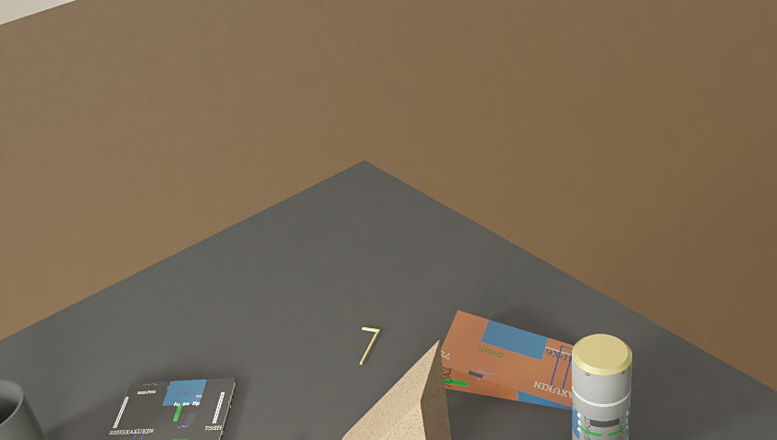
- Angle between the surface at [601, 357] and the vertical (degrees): 90
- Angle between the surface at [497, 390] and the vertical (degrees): 0
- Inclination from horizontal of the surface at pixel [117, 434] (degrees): 0
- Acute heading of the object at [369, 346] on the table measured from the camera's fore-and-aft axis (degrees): 25
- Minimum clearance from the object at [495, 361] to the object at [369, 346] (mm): 95
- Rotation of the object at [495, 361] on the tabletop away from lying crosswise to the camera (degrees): 20
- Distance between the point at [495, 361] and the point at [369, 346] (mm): 157
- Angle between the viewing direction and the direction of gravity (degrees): 56
